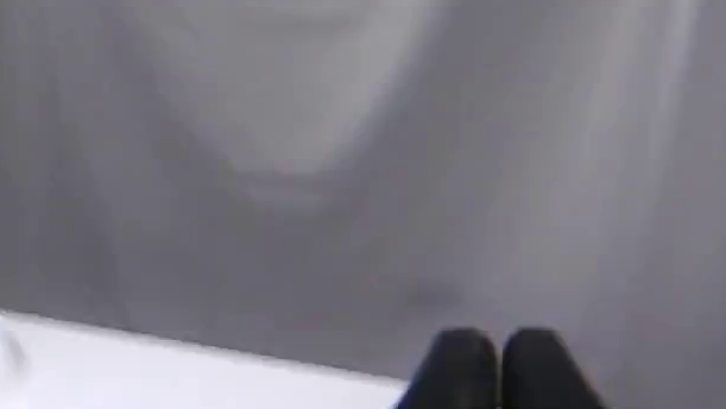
**Can you tell how far point (480, 226) is from the camera? (in m)**
1.22 m

**Compare the depth of point (241, 233) and point (487, 270); which is closer to the camera?**
Point (487, 270)

**What is the direct line distance between point (45, 408) and point (174, 240)? (in m)**
0.88 m

**Looking from the camera, how much further away is point (174, 240) than point (81, 340)? (in m)**
0.81 m

**What is the distance between point (509, 274) and point (480, 226), measured point to point? (in m)**
0.07 m

